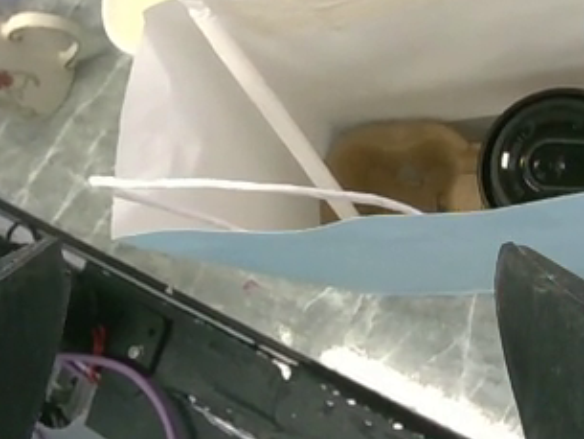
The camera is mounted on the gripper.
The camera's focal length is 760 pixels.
Input: What's the camera depth reading for point (81,321)? Reply in plain English.
Output: Roughly 662mm from the viewpoint.
Input: What is the depth value of point (420,35)? Reply in plain English.
Output: Around 364mm.
Input: Let me know the depth of point (462,175). Reply in plain English.
Output: About 481mm from the camera.
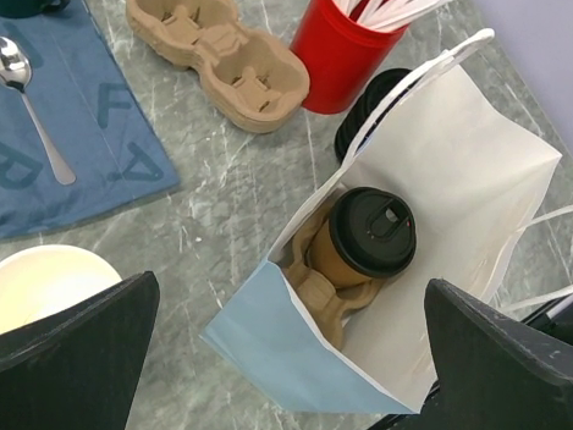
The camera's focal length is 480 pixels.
Input: What's the camera depth reading for point (211,17)? Reply in plain English.
Output: Roughly 561mm from the viewpoint.
Input: What is the depth value of point (98,84)? Reply in plain English.
Output: Around 533mm.
Input: Let me know the depth of point (525,188). Reply in plain English.
Output: About 332mm from the camera.
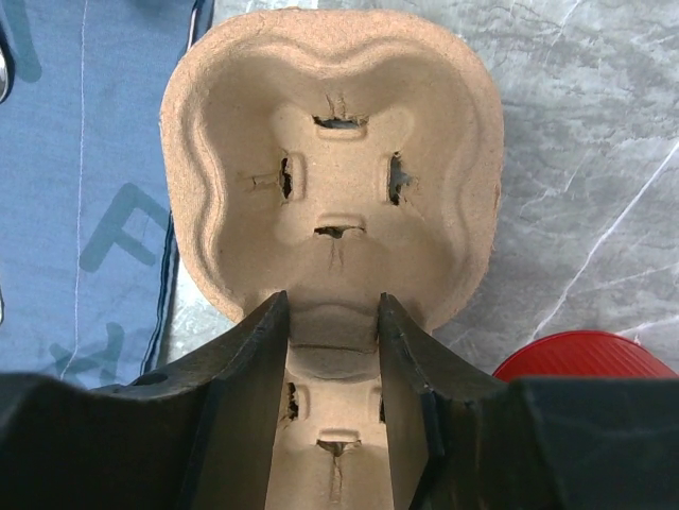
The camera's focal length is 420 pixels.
Input: What's the camera depth reading for point (179,351)? Reply in plain English.
Output: Roughly 232mm from the viewpoint.
Input: What is the depth value of point (602,388)? Reply in plain English.
Output: Around 33mm.
Input: Let me know the depth of point (251,203). Reply in plain English.
Output: About 153mm from the camera.
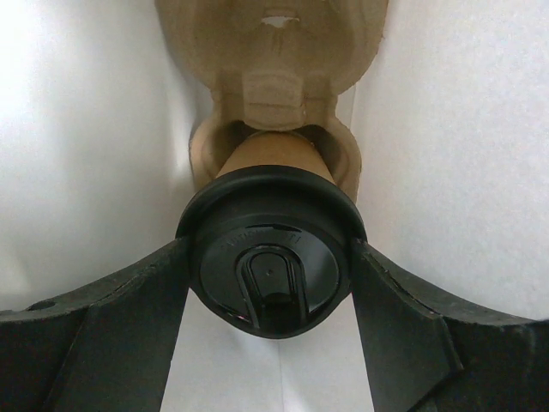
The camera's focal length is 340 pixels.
Input: What's the camera depth reading for point (218,219)? Reply in plain English.
Output: Roughly 133mm from the viewpoint.
Input: What is the depth value of point (64,348)? Reply in plain English.
Output: Around 64mm.
Input: Let me know the depth of point (141,366). Reply in plain English.
Output: About 97mm from the camera.
